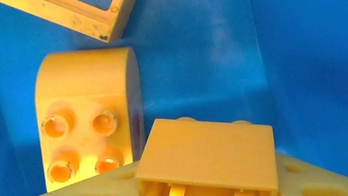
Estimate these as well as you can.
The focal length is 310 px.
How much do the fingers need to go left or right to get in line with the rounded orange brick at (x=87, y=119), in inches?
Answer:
left 1.7
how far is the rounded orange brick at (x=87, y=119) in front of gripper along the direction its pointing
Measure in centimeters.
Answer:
1.9
